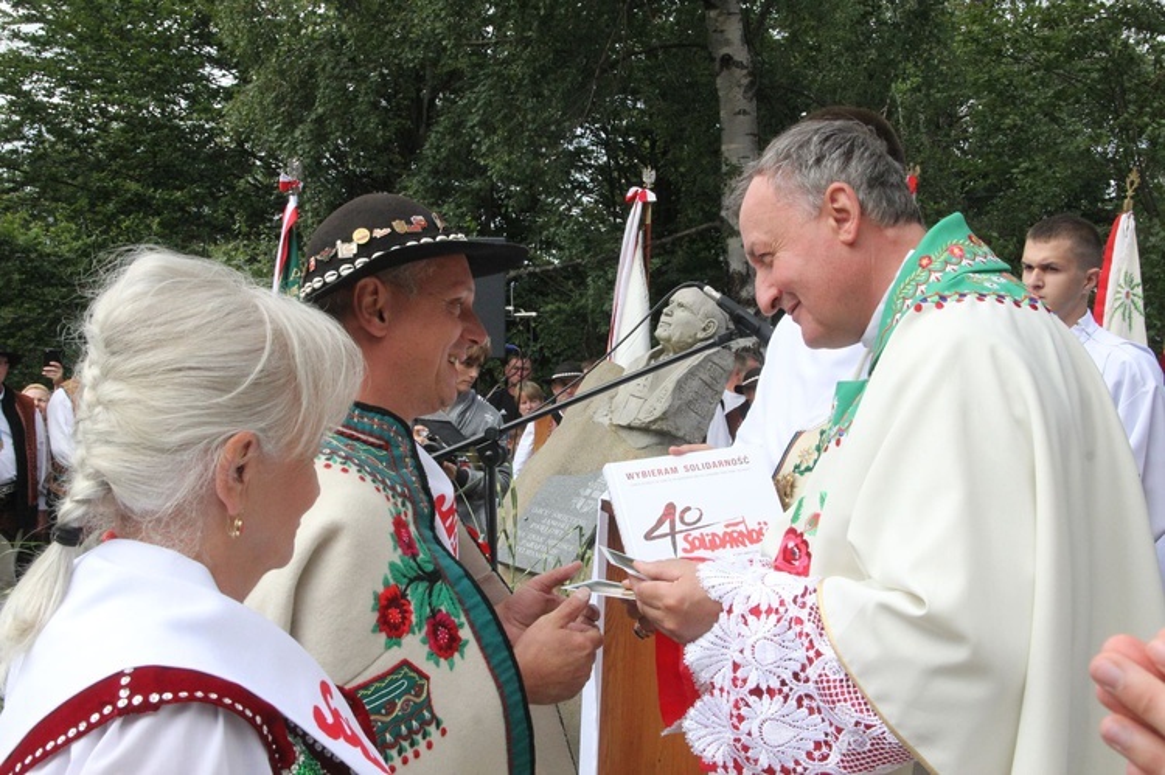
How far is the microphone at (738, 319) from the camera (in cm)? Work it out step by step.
Edges: (702, 290), (772, 333)
Real size parallel to the image plane ≈ 24.2 cm
Apparent size = √((772 - 702)² + (333 - 290)²) = 82 px
Focal length ≈ 1100 px
Distance from the camera = focal length · real size / apparent size = 1100 · 24.2 / 82 = 324.6 cm
